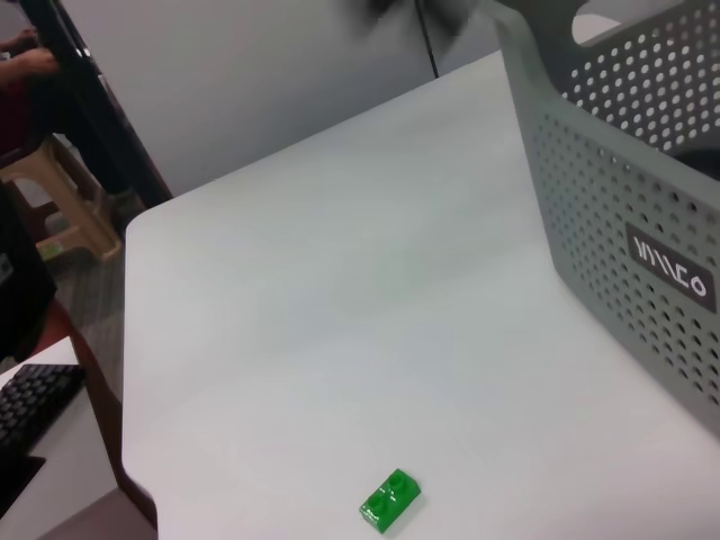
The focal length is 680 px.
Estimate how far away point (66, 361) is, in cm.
94.7
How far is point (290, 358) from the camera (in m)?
0.499
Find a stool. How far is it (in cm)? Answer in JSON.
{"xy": [68, 201], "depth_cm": 221.7}
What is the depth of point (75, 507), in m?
0.727
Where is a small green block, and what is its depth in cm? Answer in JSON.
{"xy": [388, 497], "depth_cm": 36.9}
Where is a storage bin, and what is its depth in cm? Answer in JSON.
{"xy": [630, 215], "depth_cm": 31.2}
